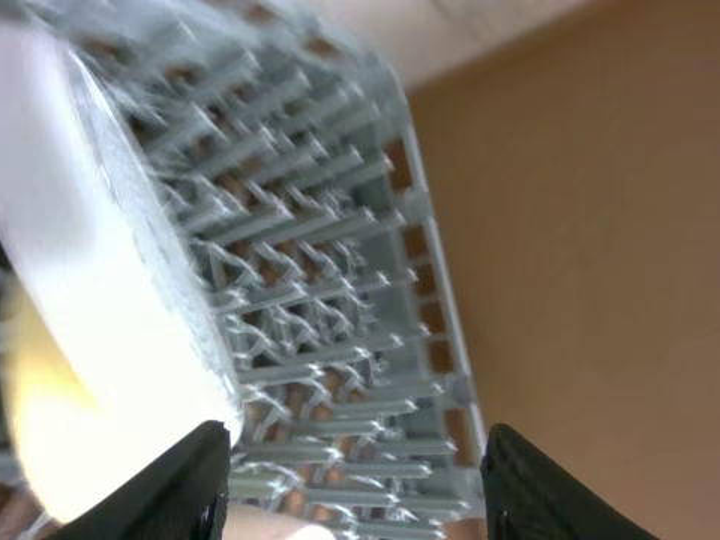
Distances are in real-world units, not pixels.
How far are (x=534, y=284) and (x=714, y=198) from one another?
8.48 inches

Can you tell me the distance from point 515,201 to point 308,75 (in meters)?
0.352

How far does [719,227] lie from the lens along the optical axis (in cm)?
53.6

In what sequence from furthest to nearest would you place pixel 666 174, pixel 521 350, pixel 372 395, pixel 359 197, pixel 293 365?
pixel 521 350 > pixel 666 174 > pixel 359 197 > pixel 372 395 > pixel 293 365

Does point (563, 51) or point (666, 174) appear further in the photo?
point (563, 51)

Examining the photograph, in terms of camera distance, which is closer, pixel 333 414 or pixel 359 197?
pixel 333 414

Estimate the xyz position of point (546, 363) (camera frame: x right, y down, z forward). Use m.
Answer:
(0.237, 0.119, 0.622)

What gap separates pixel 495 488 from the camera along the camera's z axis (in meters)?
0.087

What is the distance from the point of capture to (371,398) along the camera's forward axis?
1.540 feet

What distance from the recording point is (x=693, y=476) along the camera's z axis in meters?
0.528

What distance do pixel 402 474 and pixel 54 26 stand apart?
0.409 metres

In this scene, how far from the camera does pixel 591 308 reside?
1.967ft

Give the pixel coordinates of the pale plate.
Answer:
(59, 225)

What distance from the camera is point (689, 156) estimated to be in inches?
21.90

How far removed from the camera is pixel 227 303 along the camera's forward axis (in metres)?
0.358

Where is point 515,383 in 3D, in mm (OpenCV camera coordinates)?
(203, 148, 640)

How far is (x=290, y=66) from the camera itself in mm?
408

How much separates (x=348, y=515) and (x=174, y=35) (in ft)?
1.295
